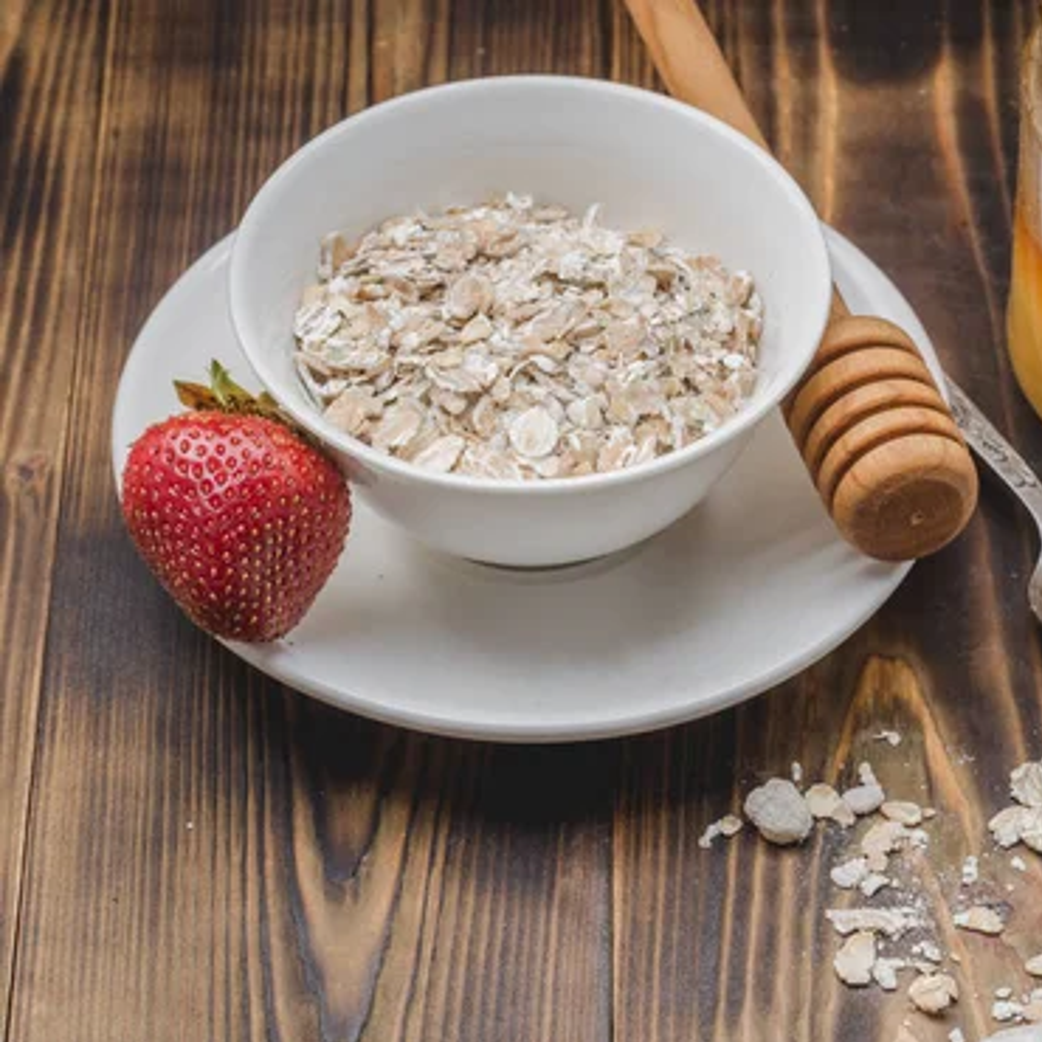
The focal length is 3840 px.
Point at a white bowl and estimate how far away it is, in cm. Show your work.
Location: (544, 167)
Edges: (229, 274), (826, 285)
Size in the image = √((826 − 229)² + (285 − 274)²) = 597 px
Real size ≈ 11.2 cm
Depth = focal length × real size ÷ size in the image = 3840 × 11.2 ÷ 597 = 72.0 cm
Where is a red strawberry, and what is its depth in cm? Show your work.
Location: (235, 511)
Edges: (178, 381), (283, 635)
Size in the image = √((283 − 178)² + (635 − 381)²) = 275 px
Real size ≈ 4.8 cm
Depth = focal length × real size ÷ size in the image = 3840 × 4.8 ÷ 275 = 67.0 cm
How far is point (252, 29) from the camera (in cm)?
81.7
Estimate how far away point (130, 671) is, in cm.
71.6
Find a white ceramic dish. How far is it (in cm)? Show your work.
Location: (570, 618)
Edges: (119, 477), (868, 618)
Size in the image = √((868 − 119)² + (618 − 477)²) = 762 px
Real size ≈ 14.0 cm
Depth = focal length × real size ÷ size in the image = 3840 × 14.0 ÷ 762 = 70.6 cm
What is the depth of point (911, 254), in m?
0.79
